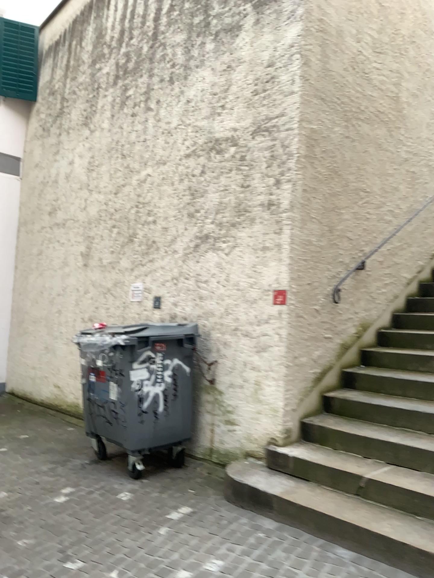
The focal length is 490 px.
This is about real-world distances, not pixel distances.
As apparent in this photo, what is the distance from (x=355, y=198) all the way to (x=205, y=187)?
1.46 metres

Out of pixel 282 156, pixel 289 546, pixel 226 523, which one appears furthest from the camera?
pixel 282 156

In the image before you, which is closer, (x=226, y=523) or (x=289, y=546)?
(x=289, y=546)

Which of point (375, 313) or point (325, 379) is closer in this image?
point (325, 379)

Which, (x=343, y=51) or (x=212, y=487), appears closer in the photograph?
(x=212, y=487)

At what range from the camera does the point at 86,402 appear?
4.73 m

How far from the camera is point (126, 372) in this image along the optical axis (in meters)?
4.12

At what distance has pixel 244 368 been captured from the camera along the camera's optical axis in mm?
4227

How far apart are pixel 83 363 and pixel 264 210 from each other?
2294mm

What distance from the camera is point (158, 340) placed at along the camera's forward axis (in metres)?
4.27

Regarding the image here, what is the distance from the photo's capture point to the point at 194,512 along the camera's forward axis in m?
3.43

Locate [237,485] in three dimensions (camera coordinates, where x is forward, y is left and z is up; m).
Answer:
(3.71, -0.15, -1.52)

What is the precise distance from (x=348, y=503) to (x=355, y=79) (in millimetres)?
3696

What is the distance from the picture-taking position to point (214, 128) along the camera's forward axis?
4.88 metres

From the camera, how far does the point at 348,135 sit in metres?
4.54

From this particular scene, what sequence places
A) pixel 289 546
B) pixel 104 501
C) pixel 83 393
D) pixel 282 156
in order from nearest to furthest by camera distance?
pixel 289 546 < pixel 104 501 < pixel 282 156 < pixel 83 393

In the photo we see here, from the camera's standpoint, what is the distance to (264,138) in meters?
4.31

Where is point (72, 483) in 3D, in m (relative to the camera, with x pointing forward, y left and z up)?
(4.12, 1.24, -1.67)

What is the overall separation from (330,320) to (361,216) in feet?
3.67

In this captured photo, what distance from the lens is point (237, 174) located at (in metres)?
4.55

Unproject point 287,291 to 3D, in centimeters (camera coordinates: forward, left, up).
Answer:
(398, -57, -3)

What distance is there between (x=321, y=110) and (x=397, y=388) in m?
2.51

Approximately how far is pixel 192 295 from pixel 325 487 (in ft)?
7.33
